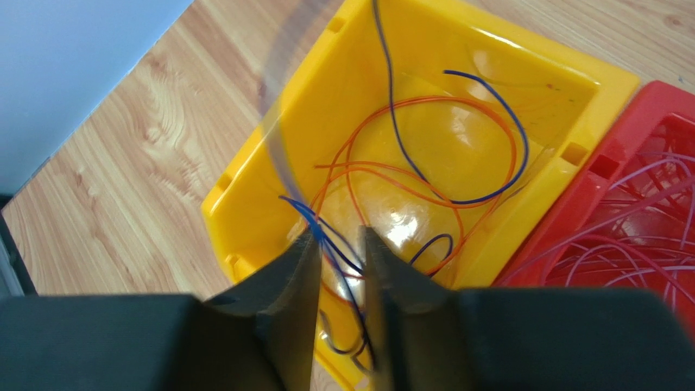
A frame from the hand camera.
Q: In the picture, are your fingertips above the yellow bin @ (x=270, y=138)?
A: No.
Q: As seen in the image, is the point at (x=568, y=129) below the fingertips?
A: No.
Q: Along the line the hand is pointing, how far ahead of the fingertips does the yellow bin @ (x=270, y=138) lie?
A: About 0.040 m.
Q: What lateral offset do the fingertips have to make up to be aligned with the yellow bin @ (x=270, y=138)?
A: Around 0.033 m to the left.
